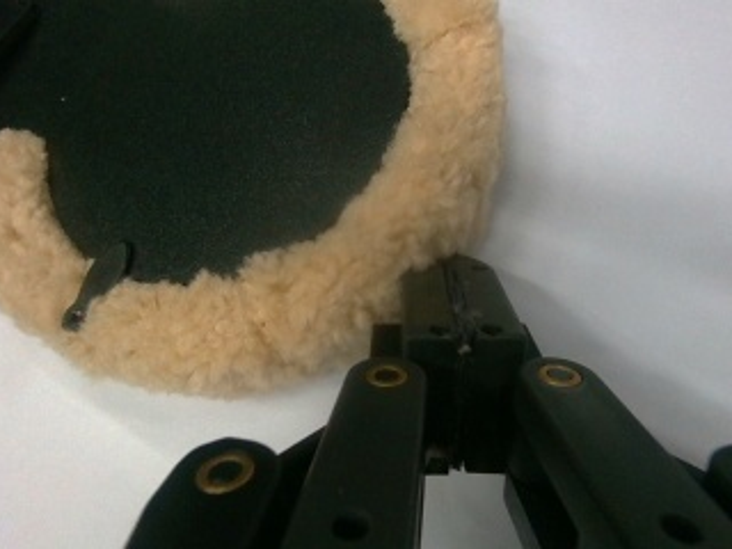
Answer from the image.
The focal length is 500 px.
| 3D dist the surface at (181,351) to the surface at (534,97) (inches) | 4.2 |
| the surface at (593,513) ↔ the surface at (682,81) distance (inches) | 4.8 |
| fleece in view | yes |
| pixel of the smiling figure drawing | no smiling figure drawing visible |
